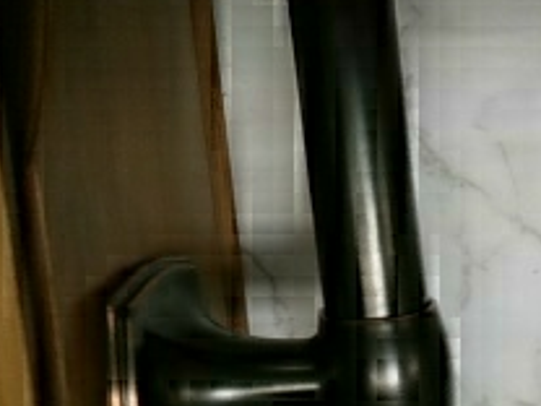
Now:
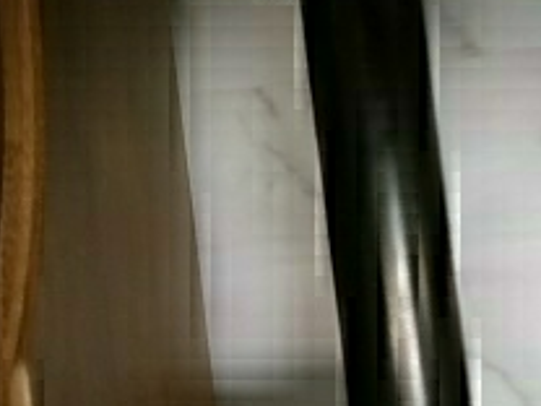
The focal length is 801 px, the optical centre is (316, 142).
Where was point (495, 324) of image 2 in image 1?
[532, 191]
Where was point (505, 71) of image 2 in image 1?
out of view
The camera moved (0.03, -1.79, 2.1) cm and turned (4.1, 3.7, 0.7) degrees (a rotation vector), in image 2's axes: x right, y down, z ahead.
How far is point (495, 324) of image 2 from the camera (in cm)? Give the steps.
In image 1: (532, 191)
Lens distortion: small
With the camera's turn undone = (532, 191) rotated by (-4.1, -3.7, -0.7) degrees = (480, 245)
Shift in y = 245 − 324 = -79 px
Pixels from centre = 245 − 142 = 103 px
Depth = (focal length × move down − pixels from centre × move ahead) / shift = (801 × (-1.79) − 103 × 2.1) / (-79) = (-1433.79 − 216.3) / (-79) = -1650.09 / (-79) = 20.9 cm
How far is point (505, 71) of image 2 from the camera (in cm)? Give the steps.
In image 1: out of view, so can't triangulate
Estimated depth ≈ 21.4 cm
